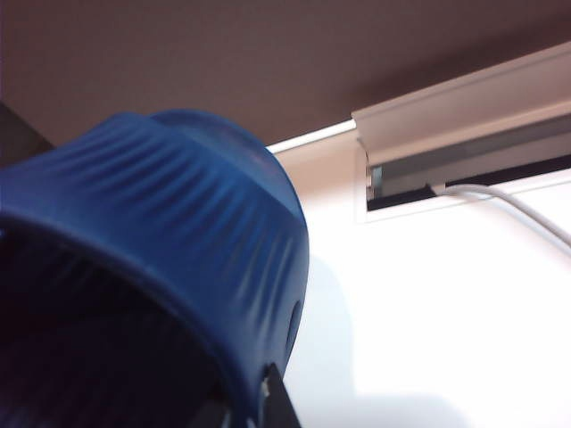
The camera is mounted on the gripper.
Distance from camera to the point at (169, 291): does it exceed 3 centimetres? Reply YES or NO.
YES
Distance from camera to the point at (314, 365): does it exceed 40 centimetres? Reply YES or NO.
NO
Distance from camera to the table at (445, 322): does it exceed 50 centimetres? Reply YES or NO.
NO
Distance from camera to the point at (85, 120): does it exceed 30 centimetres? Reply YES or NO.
YES
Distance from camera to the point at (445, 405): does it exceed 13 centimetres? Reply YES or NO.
YES
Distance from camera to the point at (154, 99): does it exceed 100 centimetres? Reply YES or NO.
NO
